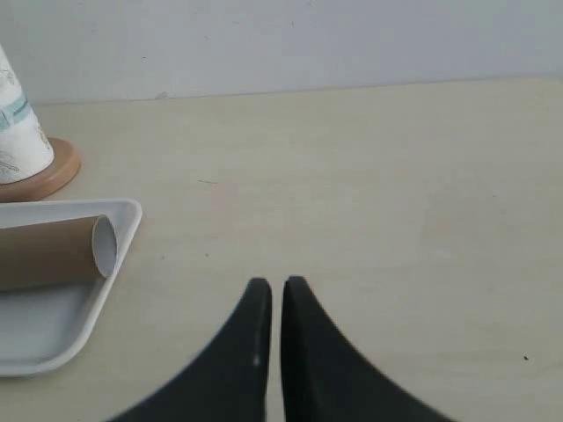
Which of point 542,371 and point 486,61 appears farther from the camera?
point 486,61

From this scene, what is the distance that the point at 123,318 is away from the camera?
326 millimetres

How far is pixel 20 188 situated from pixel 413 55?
0.527 m

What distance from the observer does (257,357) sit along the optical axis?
78 mm

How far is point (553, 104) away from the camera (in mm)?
558

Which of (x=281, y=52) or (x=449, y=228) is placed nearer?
(x=449, y=228)

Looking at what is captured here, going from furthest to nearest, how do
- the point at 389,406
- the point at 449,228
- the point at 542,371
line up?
the point at 449,228, the point at 542,371, the point at 389,406

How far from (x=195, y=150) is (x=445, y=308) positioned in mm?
346

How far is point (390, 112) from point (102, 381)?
1.502 feet

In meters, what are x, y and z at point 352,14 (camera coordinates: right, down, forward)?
(0.097, -0.242, 0.590)

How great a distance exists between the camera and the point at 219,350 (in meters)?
0.080

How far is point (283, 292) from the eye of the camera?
10.6cm

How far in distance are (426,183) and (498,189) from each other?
0.215 feet

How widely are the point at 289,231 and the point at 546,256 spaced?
20.6 cm

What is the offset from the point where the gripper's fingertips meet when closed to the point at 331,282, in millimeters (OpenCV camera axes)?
(40, 37, 218)

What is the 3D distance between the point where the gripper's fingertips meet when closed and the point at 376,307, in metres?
0.213

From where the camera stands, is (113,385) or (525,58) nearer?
(113,385)

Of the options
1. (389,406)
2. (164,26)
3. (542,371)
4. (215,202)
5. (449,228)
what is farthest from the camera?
(164,26)

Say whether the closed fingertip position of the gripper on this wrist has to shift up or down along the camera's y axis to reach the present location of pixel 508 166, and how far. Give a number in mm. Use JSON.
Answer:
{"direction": "up", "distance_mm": 60}

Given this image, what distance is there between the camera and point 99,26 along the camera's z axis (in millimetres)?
616

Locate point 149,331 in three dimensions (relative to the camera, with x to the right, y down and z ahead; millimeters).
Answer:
(-95, 99, 315)

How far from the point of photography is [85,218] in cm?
34.7

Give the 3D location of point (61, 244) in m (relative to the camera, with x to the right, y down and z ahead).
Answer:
(-0.166, 0.039, 0.331)

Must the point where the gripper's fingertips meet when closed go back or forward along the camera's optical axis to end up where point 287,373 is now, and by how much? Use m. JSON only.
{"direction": "back", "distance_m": 0.021}

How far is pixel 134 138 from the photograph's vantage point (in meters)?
0.580

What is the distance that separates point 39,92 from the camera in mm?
683

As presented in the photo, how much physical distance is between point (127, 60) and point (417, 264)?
515 mm
